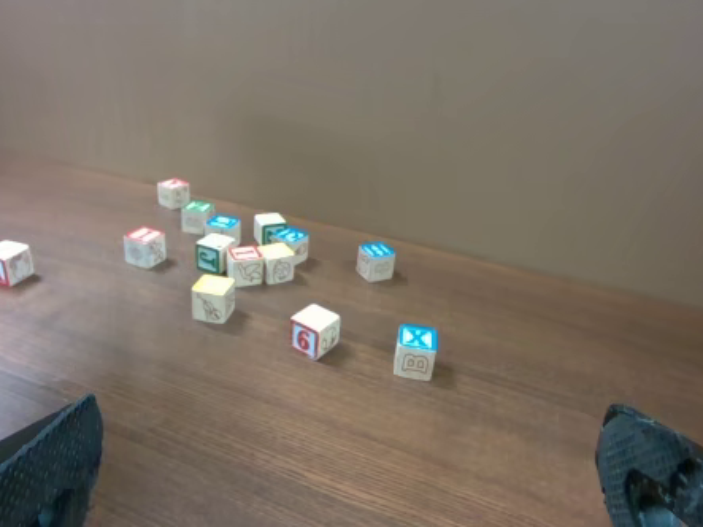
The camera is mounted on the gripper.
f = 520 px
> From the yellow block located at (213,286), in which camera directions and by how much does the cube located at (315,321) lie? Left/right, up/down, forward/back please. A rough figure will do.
4in right, 1in down, 1in back
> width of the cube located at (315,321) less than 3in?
Yep
